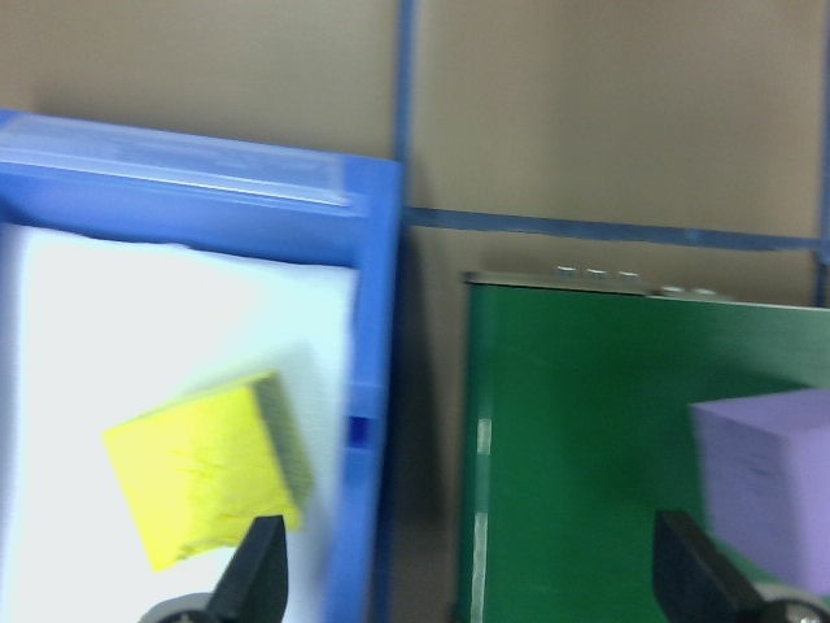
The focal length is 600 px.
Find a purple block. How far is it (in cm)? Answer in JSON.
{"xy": [765, 444], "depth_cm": 21.7}
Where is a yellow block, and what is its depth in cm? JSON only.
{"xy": [209, 461], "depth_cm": 23.2}
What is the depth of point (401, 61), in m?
0.324
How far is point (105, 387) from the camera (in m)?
0.283
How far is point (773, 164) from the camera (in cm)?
33.5
